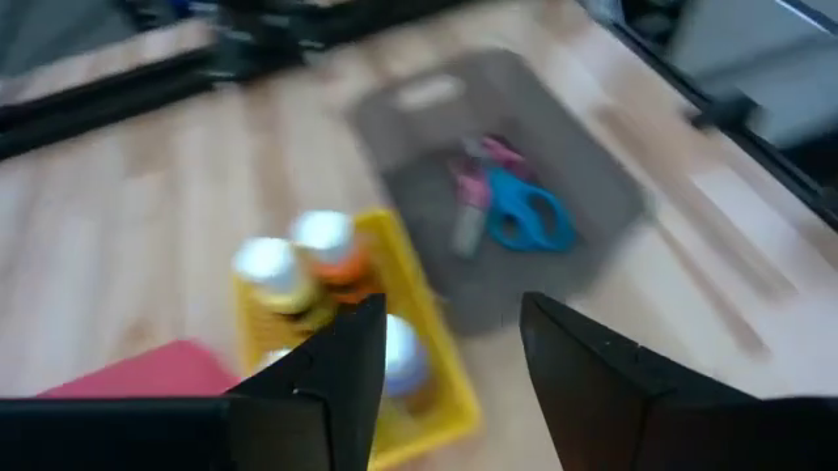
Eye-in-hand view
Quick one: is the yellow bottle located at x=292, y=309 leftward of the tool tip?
yes

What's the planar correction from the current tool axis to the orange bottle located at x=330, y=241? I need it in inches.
2.3 inches to the left and 0.9 inches down

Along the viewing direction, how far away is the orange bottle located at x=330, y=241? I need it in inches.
about 8.9 inches

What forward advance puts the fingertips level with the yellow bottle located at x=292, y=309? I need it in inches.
about 4.7 inches

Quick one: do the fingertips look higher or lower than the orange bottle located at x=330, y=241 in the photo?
lower

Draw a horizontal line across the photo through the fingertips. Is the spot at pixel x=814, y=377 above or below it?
below

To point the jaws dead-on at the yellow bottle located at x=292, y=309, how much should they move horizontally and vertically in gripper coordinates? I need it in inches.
3.4 inches to the left and 2.6 inches down

